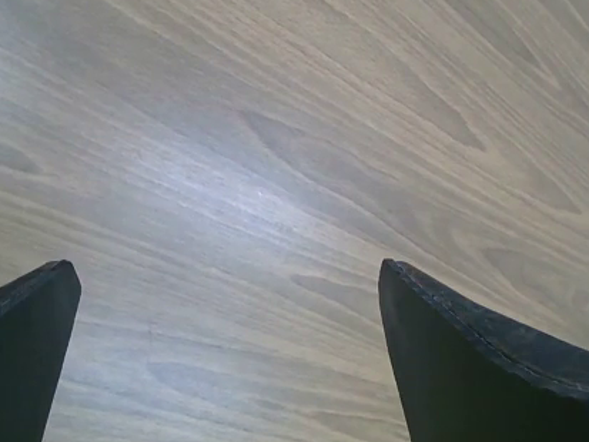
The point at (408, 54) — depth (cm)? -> 34.6 cm
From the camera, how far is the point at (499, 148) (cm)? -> 40.5 cm
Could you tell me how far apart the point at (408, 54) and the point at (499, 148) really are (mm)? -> 108 mm
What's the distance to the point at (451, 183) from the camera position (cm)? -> 37.9 cm
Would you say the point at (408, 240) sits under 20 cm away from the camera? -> No
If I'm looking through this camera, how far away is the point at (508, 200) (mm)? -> 416 mm
